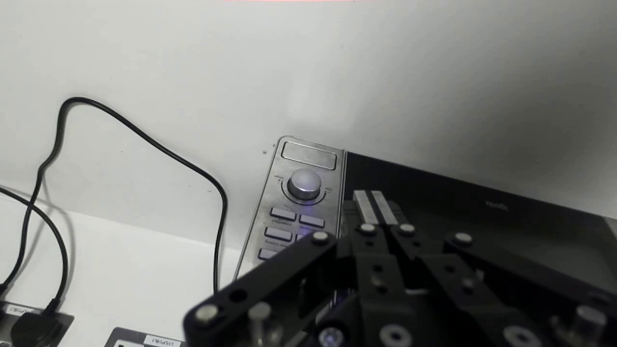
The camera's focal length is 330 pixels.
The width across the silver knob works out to 0.032 metres.
